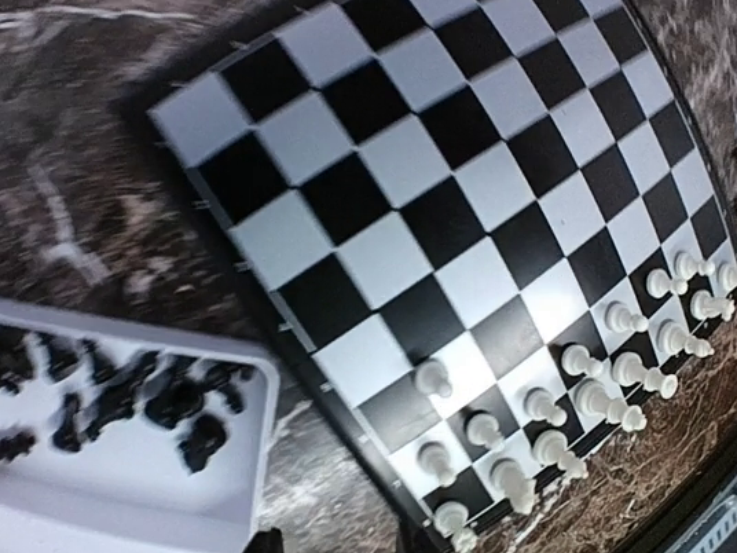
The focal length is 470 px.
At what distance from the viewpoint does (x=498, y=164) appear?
21.1 centimetres

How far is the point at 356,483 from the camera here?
0.231m

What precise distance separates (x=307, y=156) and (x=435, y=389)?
12.0 centimetres

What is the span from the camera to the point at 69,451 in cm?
19.3

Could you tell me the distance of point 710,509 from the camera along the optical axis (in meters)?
0.290

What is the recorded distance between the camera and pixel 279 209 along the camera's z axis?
7.69 inches

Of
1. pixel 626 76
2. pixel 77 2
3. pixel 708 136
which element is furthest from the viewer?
pixel 708 136

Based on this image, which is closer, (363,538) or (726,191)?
(363,538)

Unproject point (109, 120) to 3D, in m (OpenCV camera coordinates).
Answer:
(-0.121, -0.076, 0.192)

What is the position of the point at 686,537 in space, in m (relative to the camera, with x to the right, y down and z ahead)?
(0.266, 0.206, 0.285)

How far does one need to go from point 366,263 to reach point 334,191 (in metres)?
0.034

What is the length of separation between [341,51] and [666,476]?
1.126 feet

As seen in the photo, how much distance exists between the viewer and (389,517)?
23.6 centimetres

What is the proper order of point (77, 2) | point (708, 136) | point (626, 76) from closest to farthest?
point (77, 2) → point (626, 76) → point (708, 136)

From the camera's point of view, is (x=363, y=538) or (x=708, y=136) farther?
(x=708, y=136)

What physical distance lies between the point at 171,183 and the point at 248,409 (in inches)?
4.34

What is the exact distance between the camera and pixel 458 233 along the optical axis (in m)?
0.210

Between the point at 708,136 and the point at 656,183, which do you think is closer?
the point at 656,183

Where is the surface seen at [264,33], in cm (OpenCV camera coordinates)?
(-4.4, -10.8, 18.6)

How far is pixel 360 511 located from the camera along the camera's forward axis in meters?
0.233

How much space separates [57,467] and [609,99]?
353 millimetres

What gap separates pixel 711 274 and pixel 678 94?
0.112m

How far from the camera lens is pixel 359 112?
0.647ft
